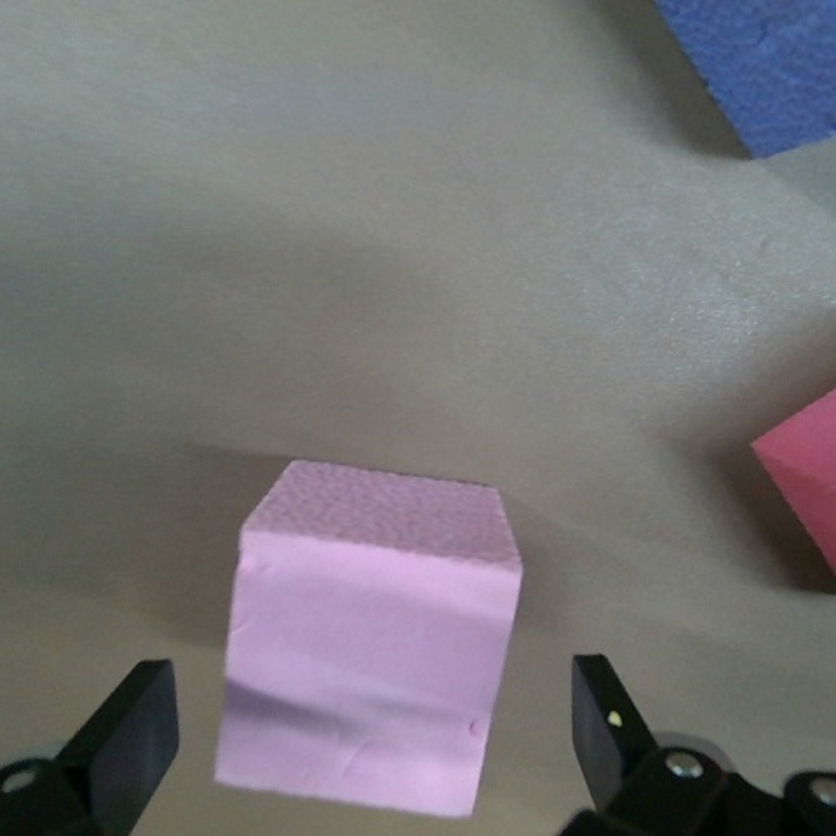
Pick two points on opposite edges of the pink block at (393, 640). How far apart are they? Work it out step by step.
Actual span ≈ 5.7 cm
Endpoints: (233, 618), (504, 656)
Apparent span = √((504 − 233)² + (656 − 618)²) = 274 px
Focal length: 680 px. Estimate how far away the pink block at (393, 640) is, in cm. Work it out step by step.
Distance from the camera = focal length × actual span / apparent span = 680 × 5.7 / 274 = 14.1 cm
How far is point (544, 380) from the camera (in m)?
0.19
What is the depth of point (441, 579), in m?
0.14
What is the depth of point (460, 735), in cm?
14.5
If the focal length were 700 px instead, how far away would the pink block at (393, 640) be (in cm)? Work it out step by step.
Distance from the camera = focal length × actual span / apparent span = 700 × 5.7 / 274 = 14.6 cm
